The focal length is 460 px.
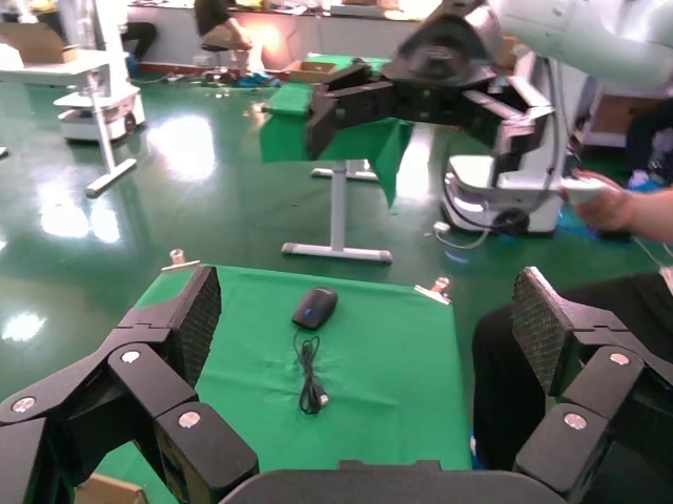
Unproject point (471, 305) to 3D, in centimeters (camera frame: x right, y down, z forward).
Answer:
(57.6, 22.7, 194.4)

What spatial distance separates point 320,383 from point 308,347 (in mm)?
70

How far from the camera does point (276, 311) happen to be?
2.637 ft

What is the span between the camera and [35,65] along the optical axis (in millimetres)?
2566

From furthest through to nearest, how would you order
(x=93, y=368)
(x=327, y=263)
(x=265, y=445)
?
(x=327, y=263), (x=265, y=445), (x=93, y=368)

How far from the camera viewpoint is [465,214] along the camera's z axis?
2.327m

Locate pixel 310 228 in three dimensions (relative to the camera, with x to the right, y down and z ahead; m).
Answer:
(-0.138, -0.128, 2.489)

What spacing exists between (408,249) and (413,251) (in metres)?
0.032

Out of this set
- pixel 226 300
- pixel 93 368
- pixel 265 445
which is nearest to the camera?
pixel 93 368

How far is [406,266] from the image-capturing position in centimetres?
215.0

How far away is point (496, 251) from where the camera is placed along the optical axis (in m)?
2.275

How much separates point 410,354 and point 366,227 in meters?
1.702

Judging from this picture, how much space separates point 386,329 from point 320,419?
0.209 metres

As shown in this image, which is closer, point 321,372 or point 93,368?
point 93,368

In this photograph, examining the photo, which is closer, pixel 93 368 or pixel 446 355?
pixel 93 368

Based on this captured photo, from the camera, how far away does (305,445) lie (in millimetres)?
597

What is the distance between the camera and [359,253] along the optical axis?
2.106m

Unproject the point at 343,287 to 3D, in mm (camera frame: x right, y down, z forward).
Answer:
(13, 67, 864)

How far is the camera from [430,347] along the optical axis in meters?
0.748

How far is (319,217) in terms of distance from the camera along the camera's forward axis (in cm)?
257.6

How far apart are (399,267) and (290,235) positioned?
622mm

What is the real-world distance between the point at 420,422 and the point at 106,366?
23.17 inches
